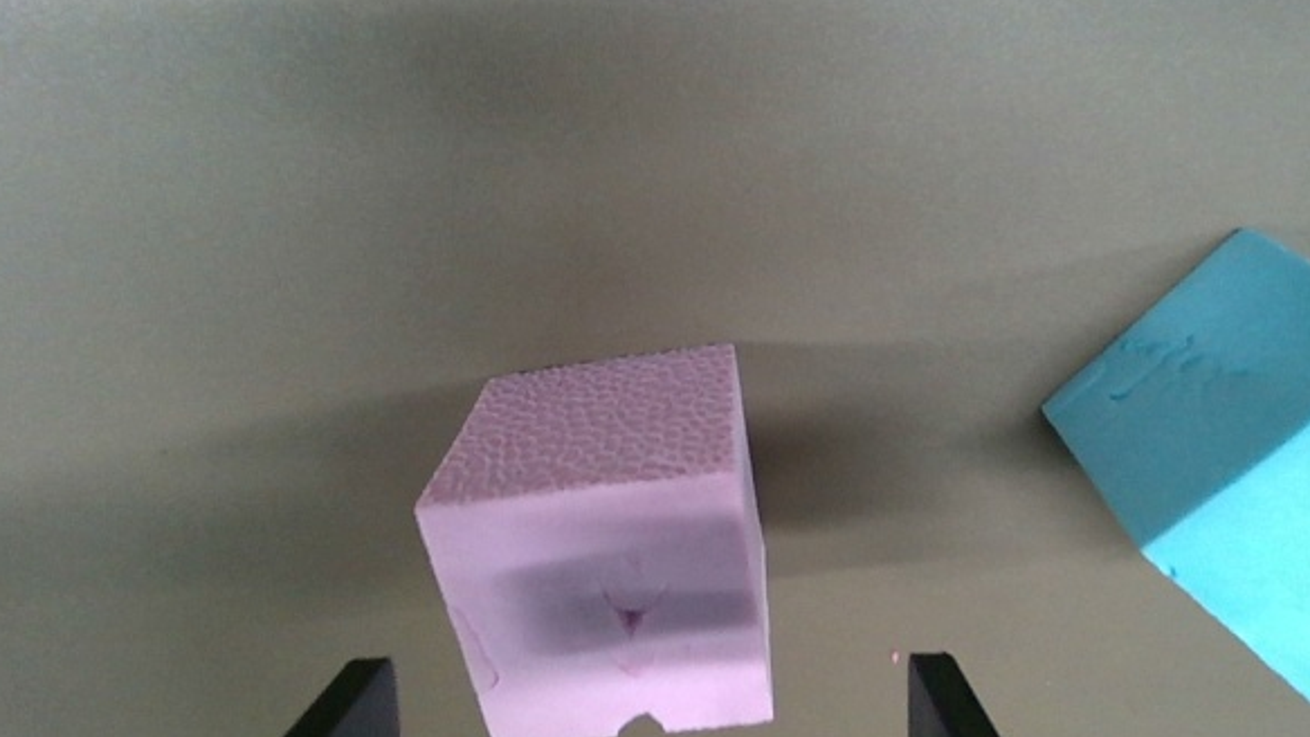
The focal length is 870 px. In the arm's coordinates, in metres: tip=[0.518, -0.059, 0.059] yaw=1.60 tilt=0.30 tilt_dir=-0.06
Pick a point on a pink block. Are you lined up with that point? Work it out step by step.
Pink block: pixel (589, 526)
Spot straight below the gripper: (658, 639)
Offset right in the image ≈ -0.012 m
Offset up in the image ≈ 0.026 m
Image right, in the arm's axes = (cos(yaw), sin(yaw)) = (cos(1.60), sin(1.60)) = (-0.029, 1.000)
Image up, in the arm's axes = (-sin(yaw), cos(yaw)) = (-1.000, -0.029)
Move = offset right · image right + offset up · image up = -0.012 · (-0.029, 1.000) + 0.026 · (-1.000, -0.029) = (-0.026, -0.013) m
New position = tip + move = (0.518, -0.059) + (-0.026, -0.013) = (0.492, -0.072) m
Distance to move = √((-0.026)² + (-0.013)²) = 0.029 m
Lined up (within 0.02 m)? 0.029 ≥ 0.02, so no
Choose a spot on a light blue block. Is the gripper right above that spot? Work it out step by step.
Light blue block: pixel (1250, 425)
Spot straight below the gripper: (658, 639)
Offset right in the image ≈ 0.108 m
Offset up in the image ≈ 0.044 m
Image right, in the arm's axes = (cos(yaw), sin(yaw)) = (cos(1.60), sin(1.60)) = (-0.029, 1.000)
Image up, in the arm's axes = (-sin(yaw), cos(yaw)) = (-1.000, -0.029)
Move = offset right · image right + offset up · image up = 0.108 · (-0.029, 1.000) + 0.044 · (-1.000, -0.029) = (-0.047, 0.107) m
New position = tip + move = (0.518, -0.059) + (-0.047, 0.107) = (0.471, 0.048) m
Distance to move = √((-0.047)² + 0.107²) = 0.117 m
Lined up (within 0.02 m)? 0.117 ≥ 0.02, so no
